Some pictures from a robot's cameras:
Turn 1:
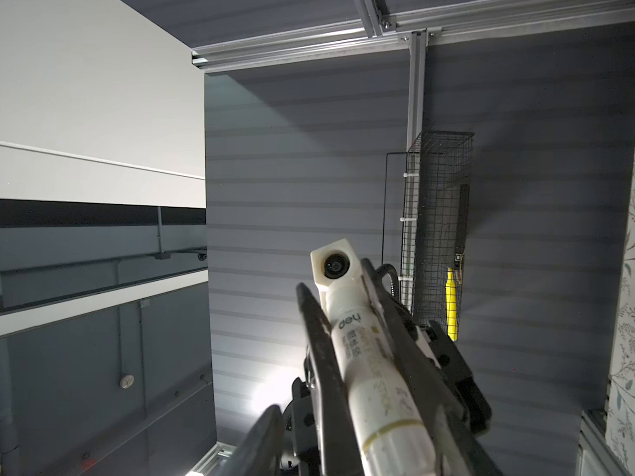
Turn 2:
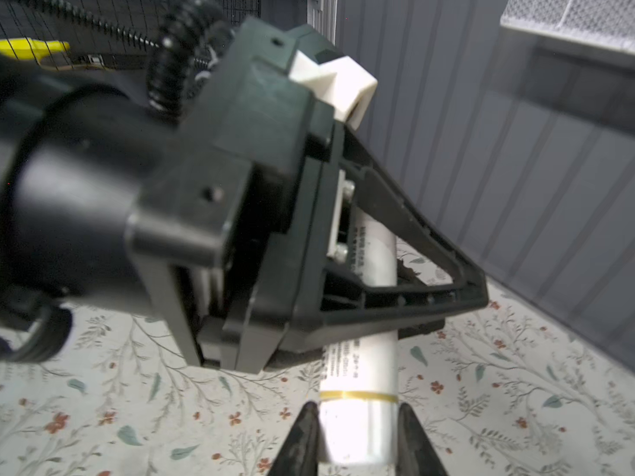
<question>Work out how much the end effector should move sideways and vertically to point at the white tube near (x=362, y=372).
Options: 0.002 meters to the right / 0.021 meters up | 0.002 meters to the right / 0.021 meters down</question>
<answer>0.002 meters to the right / 0.021 meters up</answer>
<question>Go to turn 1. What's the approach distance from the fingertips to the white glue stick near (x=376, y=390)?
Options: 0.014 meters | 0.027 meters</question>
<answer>0.014 meters</answer>
